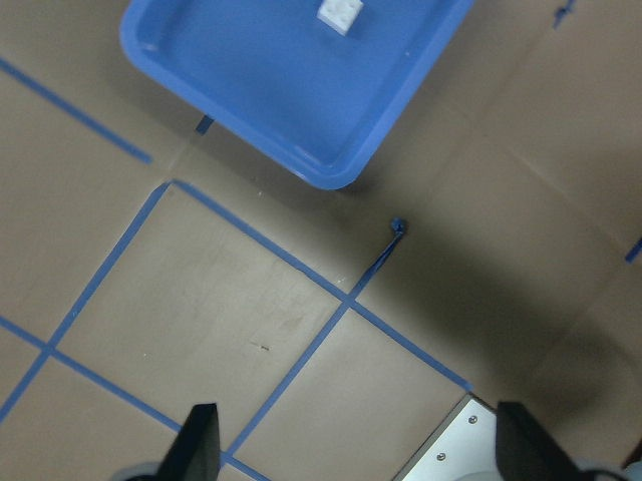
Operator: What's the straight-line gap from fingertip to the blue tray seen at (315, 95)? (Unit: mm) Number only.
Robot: 396
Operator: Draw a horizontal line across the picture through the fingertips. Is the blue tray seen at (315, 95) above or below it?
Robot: Above
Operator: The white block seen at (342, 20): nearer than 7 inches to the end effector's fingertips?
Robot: Nope
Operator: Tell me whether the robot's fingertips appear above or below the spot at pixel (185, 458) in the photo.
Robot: Above
